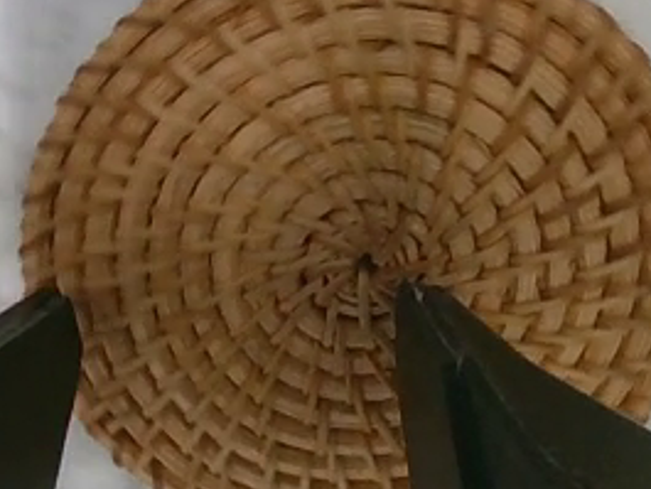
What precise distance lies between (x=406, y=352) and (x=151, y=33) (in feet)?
0.195

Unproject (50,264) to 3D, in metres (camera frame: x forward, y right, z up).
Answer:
(0.151, -0.044, -0.003)

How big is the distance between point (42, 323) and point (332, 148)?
5.1 cm

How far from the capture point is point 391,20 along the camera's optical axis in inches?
5.53

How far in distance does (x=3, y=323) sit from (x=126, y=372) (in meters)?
0.037

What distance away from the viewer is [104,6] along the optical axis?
0.467ft

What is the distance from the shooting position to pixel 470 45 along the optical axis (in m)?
0.141

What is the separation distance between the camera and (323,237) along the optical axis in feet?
0.501

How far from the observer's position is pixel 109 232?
0.490ft

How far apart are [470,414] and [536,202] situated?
0.056 metres

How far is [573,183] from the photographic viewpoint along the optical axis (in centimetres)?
14.5

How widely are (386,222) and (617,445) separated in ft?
0.230

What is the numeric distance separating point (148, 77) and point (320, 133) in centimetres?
2.7

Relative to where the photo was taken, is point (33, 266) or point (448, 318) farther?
point (33, 266)

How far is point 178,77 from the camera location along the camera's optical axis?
0.467 feet

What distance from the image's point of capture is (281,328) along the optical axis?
0.157m

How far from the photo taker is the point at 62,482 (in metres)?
0.173

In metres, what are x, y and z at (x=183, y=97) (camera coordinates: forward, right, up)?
(0.144, -0.022, 0.022)

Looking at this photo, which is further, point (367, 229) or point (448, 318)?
point (367, 229)

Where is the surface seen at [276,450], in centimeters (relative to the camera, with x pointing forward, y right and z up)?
(16.2, -0.8, -3.4)
